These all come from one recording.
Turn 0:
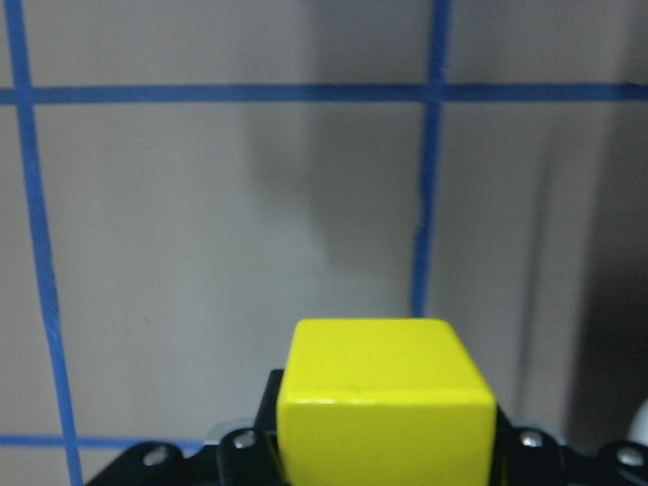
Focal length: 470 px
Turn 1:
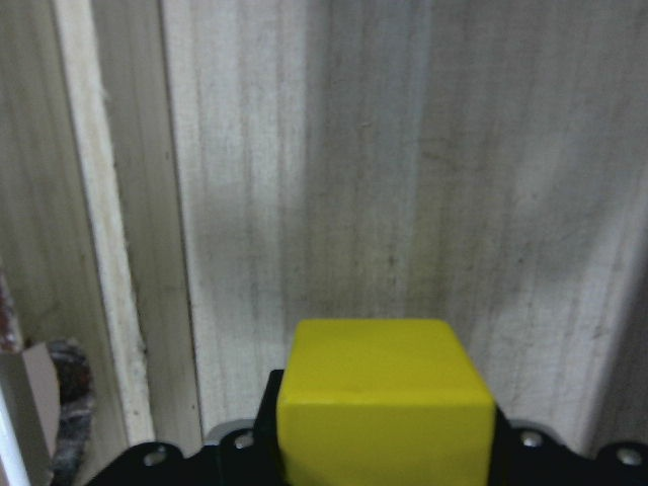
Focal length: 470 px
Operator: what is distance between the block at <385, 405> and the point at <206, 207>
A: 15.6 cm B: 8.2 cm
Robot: B
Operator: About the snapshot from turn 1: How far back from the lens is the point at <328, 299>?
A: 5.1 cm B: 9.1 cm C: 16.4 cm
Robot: C
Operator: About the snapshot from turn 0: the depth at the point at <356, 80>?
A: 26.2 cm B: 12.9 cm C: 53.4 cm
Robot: A
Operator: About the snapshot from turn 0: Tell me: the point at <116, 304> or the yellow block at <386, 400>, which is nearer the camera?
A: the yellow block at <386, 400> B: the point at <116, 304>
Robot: A
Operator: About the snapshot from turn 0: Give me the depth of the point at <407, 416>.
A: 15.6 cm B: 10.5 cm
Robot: B
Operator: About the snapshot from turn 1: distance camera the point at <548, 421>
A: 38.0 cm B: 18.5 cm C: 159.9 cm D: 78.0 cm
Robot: B
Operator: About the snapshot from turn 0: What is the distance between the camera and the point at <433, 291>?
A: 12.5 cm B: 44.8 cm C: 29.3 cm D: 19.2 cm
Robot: C
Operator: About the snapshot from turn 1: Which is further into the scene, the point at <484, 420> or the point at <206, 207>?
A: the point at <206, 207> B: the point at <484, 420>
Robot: A
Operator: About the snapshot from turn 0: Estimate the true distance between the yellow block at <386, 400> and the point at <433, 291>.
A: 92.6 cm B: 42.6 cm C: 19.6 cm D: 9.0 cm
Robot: C
